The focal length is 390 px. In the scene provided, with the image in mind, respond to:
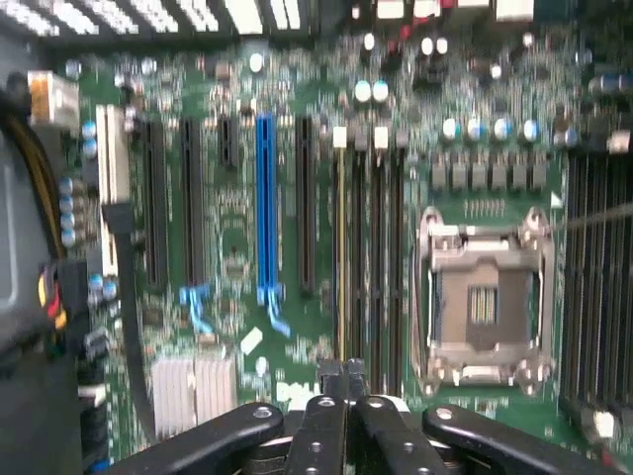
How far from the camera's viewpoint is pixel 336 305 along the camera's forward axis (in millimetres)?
213

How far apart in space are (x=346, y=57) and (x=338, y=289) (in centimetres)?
12.3

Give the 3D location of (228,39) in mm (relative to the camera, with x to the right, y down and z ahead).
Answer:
(-46, -108, 206)

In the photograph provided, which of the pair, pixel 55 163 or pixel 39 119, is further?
pixel 55 163

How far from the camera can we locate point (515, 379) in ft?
0.687

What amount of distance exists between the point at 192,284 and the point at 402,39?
6.38 inches

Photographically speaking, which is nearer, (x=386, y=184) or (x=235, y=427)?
(x=235, y=427)

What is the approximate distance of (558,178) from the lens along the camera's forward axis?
0.206 metres

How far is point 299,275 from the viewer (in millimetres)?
209

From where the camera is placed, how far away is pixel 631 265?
0.674 feet

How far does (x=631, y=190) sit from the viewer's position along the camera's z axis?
203 millimetres

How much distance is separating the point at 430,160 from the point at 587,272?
10.3 cm

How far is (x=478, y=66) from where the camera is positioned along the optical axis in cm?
20.2

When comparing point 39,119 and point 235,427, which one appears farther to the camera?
point 39,119

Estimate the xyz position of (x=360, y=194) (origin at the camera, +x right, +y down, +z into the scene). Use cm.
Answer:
(2.4, -2.5, 20.8)

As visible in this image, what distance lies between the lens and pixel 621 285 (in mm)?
207

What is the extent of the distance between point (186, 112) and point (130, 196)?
2.19 inches

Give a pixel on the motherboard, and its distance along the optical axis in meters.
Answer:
(236, 227), 0.214 meters
